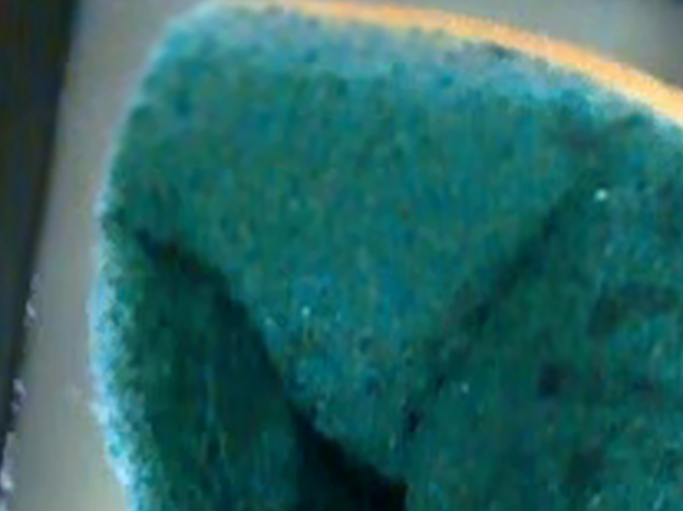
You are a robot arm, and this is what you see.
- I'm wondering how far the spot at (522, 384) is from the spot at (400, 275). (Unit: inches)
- Just about 0.4 inches.
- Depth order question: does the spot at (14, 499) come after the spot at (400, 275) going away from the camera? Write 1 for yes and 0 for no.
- 1
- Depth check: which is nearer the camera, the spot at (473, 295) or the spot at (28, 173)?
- The spot at (473, 295) is nearer the lens.
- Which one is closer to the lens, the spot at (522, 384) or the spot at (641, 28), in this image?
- The spot at (522, 384) is nearer.
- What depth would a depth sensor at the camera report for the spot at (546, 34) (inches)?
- Maybe 11.3 inches.
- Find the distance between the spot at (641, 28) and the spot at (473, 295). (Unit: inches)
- Just about 9.1 inches.
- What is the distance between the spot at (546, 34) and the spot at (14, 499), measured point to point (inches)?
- 7.2 inches or so.
